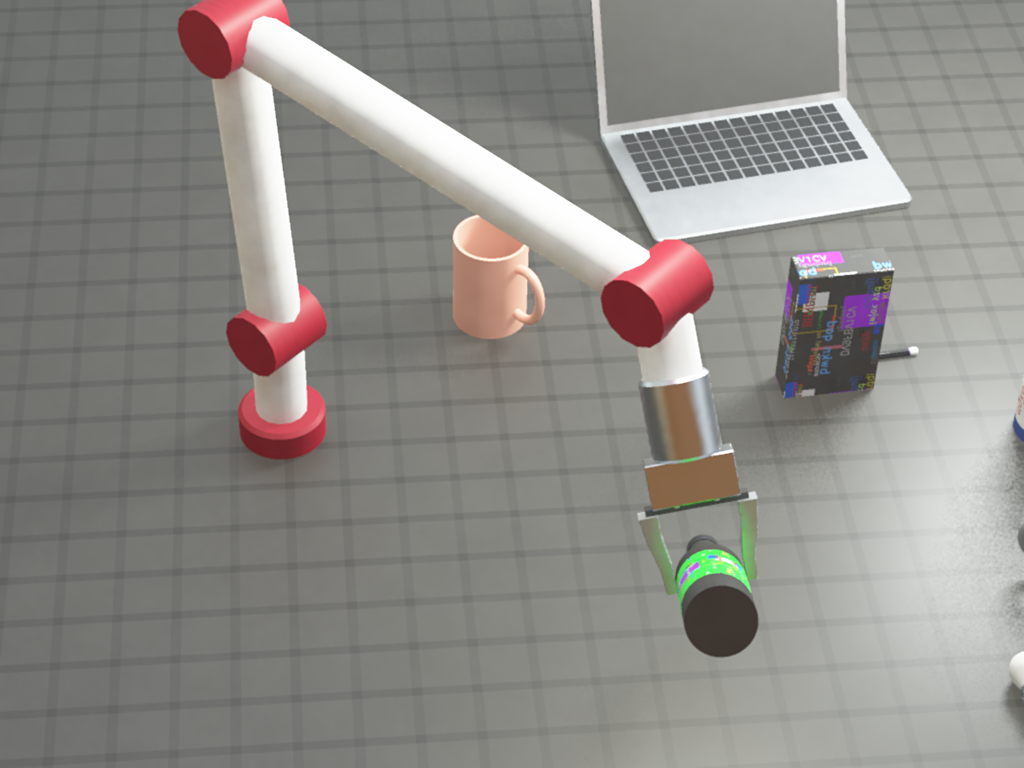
### Which sits closer to the camera, the box near x=833, y=322 or the laptop near x=734, y=116, in this frame? Use a full sentence.
Between the box near x=833, y=322 and the laptop near x=734, y=116, the one more in the foreground is the box.

### From the spot at x=639, y=103, how far is the spot at x=306, y=702 in m? Use a full sentence.
The spot at x=639, y=103 and the spot at x=306, y=702 are 0.92 m apart.

### Work out whether the bottle near x=715, y=598 or the mug near x=491, y=281 is the more distant one. Use a full sentence.
Between the bottle near x=715, y=598 and the mug near x=491, y=281, the object deeper in the scene is the mug.

### What's nearer the camera in this picture, the spot at x=797, y=49 or the spot at x=306, y=702? Use a full sentence.
The spot at x=797, y=49 and the spot at x=306, y=702 differ in depth, and the closer of them is the spot at x=306, y=702.

### How far is the spot at x=694, y=265 from me, looking through this camera in m? Use a full sentence.
By my estimate, the spot at x=694, y=265 is 1.89 m from the camera.

### Which one's further back, the spot at x=591, y=54 or the spot at x=282, y=425? Use a full sentence.
When the spot at x=591, y=54 and the spot at x=282, y=425 are compared by camera distance, the farther is the spot at x=591, y=54.

### In this picture, how far from the camera is the spot at x=643, y=17 in m? Use a full sentence.
The camera sees the spot at x=643, y=17 at a depth of 2.60 m.

### How far back from the lens is the spot at x=639, y=103 in m? Use a full sentence.
The spot at x=639, y=103 appears at a camera distance of 2.63 m.

